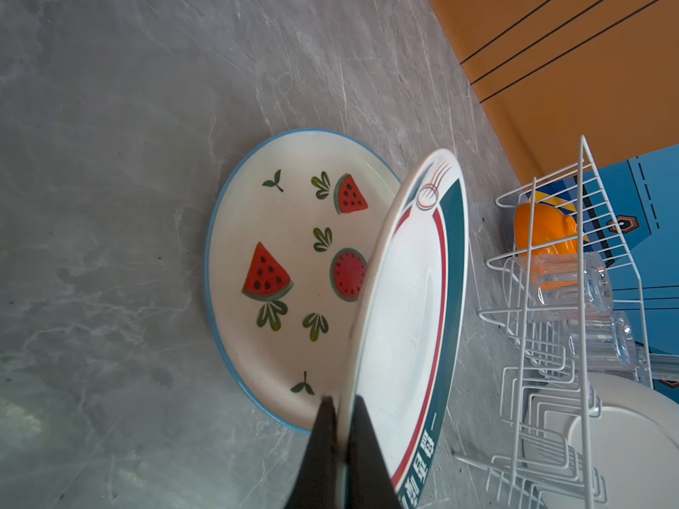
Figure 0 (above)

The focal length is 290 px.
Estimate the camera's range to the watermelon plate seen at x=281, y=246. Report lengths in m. 0.197m
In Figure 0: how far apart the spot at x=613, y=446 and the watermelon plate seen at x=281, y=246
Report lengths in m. 0.444m
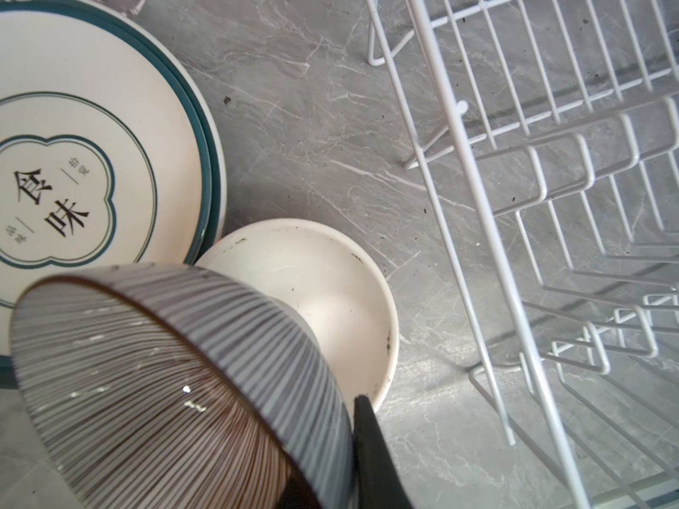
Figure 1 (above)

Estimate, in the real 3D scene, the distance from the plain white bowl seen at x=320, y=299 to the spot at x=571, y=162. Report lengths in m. 0.217m
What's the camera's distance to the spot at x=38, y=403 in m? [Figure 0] 0.125m
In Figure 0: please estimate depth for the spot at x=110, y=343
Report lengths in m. 0.142m
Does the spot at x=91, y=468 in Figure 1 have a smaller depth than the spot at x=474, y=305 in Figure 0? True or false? True
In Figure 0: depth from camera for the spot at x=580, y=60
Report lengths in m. 0.411m
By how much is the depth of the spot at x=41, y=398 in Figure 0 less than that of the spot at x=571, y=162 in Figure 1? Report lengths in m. 0.092m
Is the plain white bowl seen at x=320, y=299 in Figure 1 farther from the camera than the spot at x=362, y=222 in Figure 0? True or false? False
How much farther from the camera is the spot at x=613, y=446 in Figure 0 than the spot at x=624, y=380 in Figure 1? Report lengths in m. 0.111m
